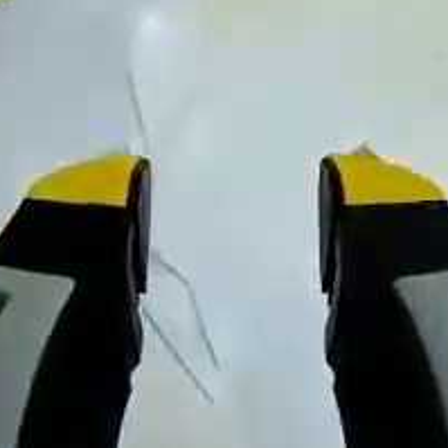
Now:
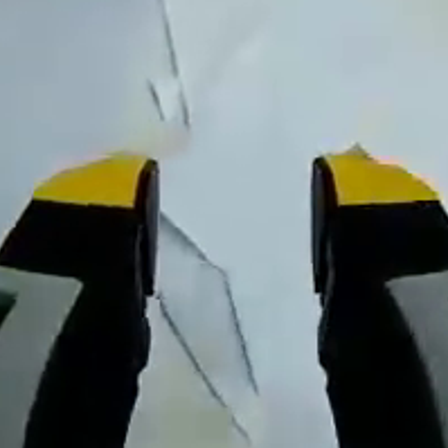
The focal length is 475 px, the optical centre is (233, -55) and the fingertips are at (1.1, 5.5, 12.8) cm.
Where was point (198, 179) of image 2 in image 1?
[171, 216]
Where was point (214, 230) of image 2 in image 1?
[184, 254]
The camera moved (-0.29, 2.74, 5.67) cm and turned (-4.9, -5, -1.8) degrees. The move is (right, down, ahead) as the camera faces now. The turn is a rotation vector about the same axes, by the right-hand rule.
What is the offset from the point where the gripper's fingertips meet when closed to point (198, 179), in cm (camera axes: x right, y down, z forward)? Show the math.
Same point in image 1: (171, 216)
Lens distortion: too large to triangulate
Depth ≈ 17.6 cm
Right of the camera ≈ -1.4 cm
Down from the camera ≈ 9.5 cm
From the fingertips = (right, down, depth) - fingertips = (-1.4, 9.5, 17.6) - (1.1, 5.5, 12.8) = (-2.5, 4.0, 4.8) cm
Between the fingers? no
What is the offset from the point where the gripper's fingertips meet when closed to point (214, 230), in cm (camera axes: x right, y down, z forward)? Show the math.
Same point in image 1: (184, 254)
Lens distortion: too large to triangulate
Depth ≈ 15.5 cm
Right of the camera ≈ -0.7 cm
Down from the camera ≈ 10.7 cm
From the fingertips = (right, down, depth) - fingertips = (-0.7, 10.7, 15.5) - (1.1, 5.5, 12.8) = (-1.8, 5.2, 2.7) cm
Between the fingers? no
